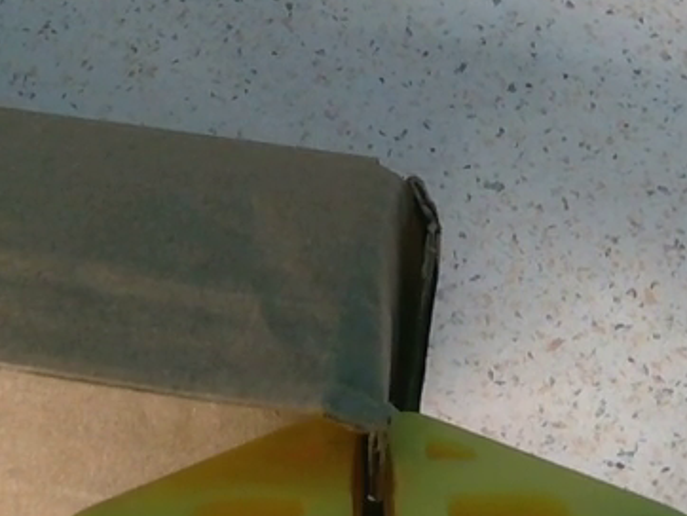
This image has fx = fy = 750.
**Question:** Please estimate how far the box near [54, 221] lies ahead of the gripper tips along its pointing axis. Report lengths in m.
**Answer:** 0.013 m

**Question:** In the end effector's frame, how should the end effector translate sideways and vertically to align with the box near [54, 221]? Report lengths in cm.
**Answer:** left 4.0 cm; up 2.5 cm

